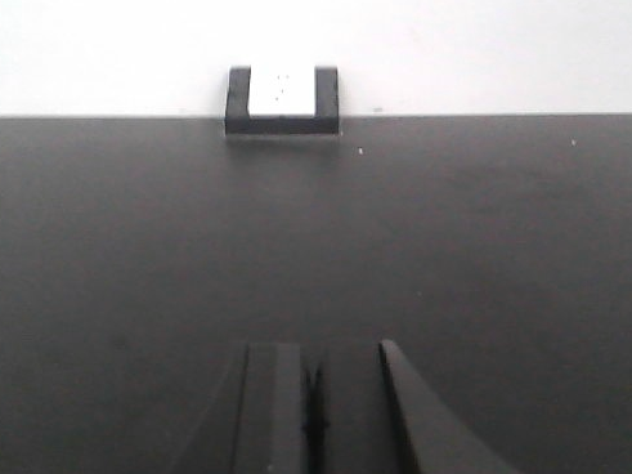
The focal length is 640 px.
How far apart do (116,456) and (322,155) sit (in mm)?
468

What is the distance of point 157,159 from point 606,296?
1.612ft

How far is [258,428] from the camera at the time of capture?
0.091 m

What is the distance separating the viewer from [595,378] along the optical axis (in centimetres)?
38.6

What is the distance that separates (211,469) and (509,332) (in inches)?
14.70

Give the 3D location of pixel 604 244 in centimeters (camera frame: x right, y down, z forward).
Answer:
(24.0, 0.6, 53.6)

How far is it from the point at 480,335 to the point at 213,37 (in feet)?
1.903

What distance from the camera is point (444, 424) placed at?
3.55 inches

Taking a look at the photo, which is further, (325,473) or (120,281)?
(120,281)

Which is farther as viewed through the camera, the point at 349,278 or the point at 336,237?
the point at 336,237

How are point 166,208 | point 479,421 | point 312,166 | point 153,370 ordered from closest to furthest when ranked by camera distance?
point 479,421, point 153,370, point 166,208, point 312,166

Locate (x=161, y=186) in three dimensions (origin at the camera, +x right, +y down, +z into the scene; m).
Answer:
(-0.161, -0.053, 0.661)

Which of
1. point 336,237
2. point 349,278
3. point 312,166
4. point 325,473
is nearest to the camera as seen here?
point 325,473

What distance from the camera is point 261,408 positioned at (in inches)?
3.74

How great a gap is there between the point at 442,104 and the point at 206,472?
84.1 centimetres

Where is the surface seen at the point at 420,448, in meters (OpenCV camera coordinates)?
(0.013, 0.027, 0.083)

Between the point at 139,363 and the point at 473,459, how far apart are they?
1.143ft

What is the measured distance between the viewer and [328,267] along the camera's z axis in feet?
1.660

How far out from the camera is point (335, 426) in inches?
3.65

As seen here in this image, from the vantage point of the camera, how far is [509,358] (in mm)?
403

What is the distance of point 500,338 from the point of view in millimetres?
422

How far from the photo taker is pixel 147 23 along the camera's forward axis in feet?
2.715

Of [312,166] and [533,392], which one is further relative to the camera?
[312,166]
